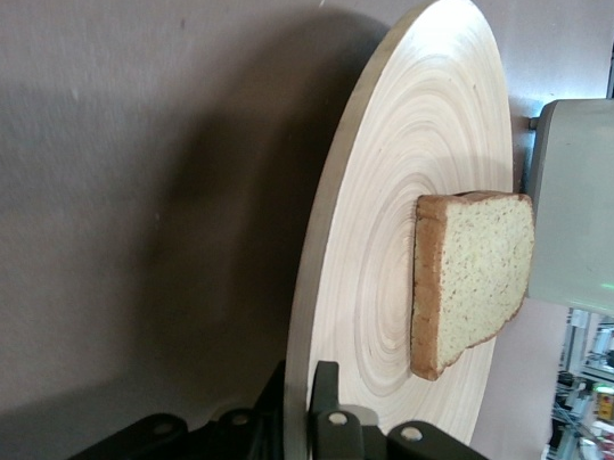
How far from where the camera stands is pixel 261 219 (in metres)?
0.185

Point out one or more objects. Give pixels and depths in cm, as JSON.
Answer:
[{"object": "plate", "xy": [419, 187], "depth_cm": 25.2}, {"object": "toast", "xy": [471, 272], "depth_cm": 28.0}]

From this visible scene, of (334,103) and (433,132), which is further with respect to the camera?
(433,132)

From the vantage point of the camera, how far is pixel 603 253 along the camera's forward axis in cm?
45.8

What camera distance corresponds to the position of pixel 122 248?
140 millimetres

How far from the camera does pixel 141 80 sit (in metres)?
0.137

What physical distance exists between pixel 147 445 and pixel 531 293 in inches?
20.22

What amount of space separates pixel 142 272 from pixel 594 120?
0.488m

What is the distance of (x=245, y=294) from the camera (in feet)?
0.603

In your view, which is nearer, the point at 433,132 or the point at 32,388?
the point at 32,388

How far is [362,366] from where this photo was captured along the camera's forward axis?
0.225 m

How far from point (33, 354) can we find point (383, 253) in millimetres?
158

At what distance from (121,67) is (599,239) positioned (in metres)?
0.497

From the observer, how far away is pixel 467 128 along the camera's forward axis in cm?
27.3

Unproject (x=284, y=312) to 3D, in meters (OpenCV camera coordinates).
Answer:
(-0.010, 0.038, 0.205)

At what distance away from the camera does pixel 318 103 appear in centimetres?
20.2

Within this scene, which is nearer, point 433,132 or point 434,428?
point 434,428

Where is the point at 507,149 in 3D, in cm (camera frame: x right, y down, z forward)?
(15.1, -6.0, 32.4)
